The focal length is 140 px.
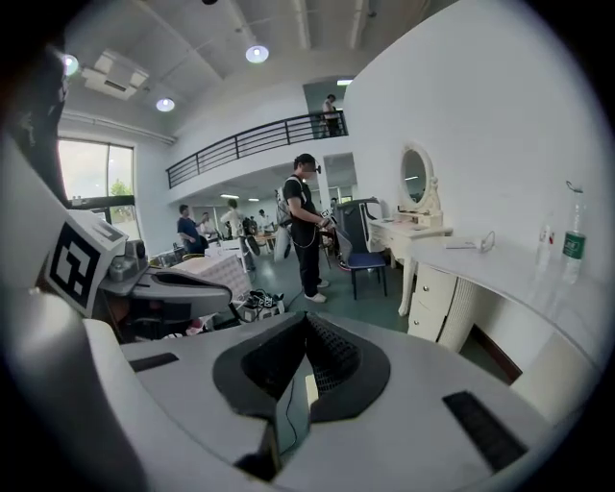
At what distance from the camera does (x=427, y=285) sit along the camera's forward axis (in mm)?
570

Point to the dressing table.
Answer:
[509,263]

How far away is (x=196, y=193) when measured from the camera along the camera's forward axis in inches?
146.12

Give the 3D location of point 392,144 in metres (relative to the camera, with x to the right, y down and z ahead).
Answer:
(1.020, -1.194, 1.410)

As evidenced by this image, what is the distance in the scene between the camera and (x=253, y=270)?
9.379 feet

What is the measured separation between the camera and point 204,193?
13.064 ft

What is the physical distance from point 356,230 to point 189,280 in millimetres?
2035

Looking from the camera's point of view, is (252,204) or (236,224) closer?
(236,224)

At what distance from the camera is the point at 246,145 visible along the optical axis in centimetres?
319.9

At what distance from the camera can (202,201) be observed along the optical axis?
176.38 inches

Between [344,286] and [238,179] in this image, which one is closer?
[344,286]

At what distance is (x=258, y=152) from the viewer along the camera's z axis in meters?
3.198

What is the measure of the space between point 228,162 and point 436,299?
4.613 m

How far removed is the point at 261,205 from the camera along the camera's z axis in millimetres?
5531

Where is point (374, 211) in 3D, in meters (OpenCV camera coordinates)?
(0.943, -0.446, 1.945)

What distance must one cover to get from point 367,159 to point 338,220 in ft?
4.233

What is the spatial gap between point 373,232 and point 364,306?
86.9cm

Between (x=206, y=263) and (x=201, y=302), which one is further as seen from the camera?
(x=206, y=263)
